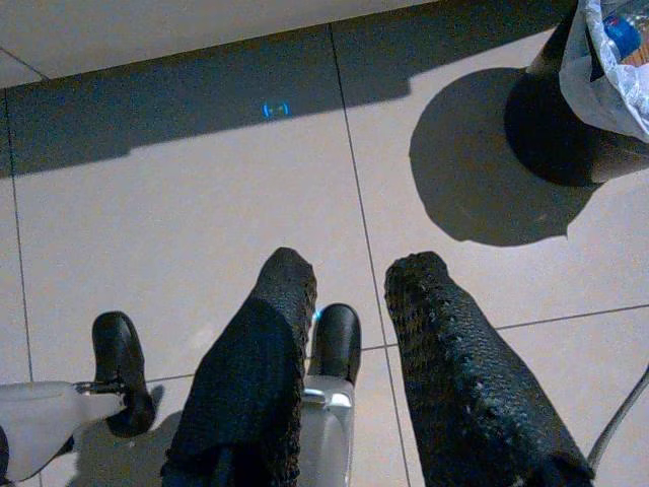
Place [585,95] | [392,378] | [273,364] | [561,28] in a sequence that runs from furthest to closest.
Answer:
[392,378] → [561,28] → [585,95] → [273,364]

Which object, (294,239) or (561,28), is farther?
(294,239)

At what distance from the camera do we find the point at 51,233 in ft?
2.215

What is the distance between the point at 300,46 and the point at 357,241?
340mm

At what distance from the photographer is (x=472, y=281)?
0.615 m

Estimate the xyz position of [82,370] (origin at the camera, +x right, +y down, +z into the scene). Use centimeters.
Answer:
(-38.2, 21.1, 63.9)

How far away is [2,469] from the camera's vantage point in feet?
1.139

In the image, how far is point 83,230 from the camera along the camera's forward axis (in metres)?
0.670

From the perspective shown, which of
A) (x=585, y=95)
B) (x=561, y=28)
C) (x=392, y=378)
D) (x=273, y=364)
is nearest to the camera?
(x=273, y=364)

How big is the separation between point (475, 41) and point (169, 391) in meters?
0.738

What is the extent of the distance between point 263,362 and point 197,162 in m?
0.653

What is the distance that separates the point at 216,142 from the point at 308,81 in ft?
0.598

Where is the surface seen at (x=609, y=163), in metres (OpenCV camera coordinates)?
(0.356, -0.092, 0.503)

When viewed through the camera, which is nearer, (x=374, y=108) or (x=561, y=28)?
(x=561, y=28)

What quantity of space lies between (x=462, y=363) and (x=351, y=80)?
0.662m

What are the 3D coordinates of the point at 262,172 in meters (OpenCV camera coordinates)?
(-0.101, -0.105, 0.659)

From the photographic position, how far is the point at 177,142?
2.211ft

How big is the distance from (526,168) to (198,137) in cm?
53.1

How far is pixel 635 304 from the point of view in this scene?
23.70 inches

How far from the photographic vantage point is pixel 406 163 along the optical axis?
64.2cm

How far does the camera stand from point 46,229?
2.220ft

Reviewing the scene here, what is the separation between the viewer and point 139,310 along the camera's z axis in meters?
0.647
